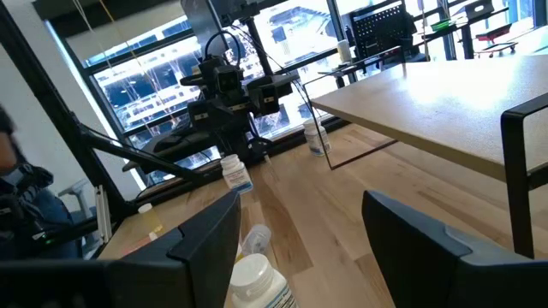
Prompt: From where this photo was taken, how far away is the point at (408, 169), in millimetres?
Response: 465 mm

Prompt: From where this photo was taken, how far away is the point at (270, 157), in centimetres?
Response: 76.4 cm

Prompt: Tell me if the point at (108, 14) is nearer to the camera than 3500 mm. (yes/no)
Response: yes

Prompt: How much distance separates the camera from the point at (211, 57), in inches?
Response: 23.7 in

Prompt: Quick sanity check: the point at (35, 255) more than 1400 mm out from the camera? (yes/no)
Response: no

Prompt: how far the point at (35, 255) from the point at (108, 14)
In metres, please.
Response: 2.349 m

